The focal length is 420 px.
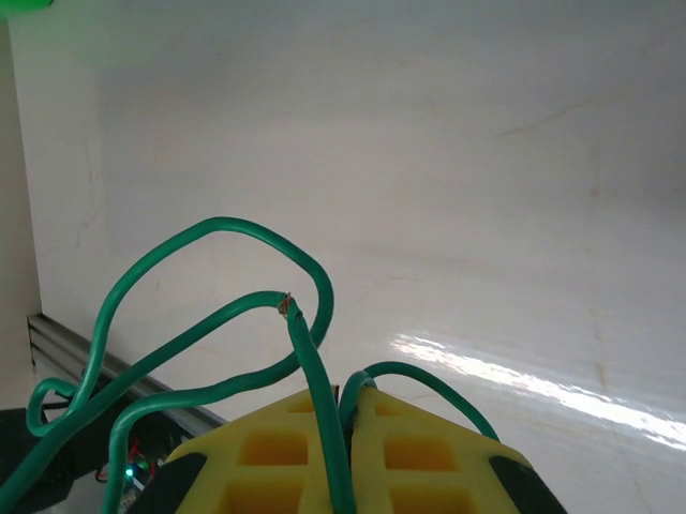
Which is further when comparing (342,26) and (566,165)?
(342,26)

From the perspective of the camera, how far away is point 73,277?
505mm

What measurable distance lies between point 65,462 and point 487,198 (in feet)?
1.43

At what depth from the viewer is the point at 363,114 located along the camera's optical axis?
0.731 ft

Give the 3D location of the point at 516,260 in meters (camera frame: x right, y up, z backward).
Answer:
(0.077, -0.002, -0.185)

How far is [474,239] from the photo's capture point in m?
0.20

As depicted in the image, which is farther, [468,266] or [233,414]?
[233,414]

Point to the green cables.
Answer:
[214,321]

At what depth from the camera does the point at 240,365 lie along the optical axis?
0.32m

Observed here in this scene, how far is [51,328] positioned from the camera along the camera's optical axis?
579mm

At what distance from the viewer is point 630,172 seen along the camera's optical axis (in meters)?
0.15

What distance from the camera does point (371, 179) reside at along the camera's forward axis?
225 millimetres

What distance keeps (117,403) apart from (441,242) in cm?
38.6

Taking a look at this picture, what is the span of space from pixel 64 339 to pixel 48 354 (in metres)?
0.08

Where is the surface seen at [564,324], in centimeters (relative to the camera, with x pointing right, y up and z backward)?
(9.4, -2.9, -17.6)

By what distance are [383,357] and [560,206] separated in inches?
4.76

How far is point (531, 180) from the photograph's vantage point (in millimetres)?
177

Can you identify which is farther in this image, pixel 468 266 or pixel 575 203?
pixel 468 266
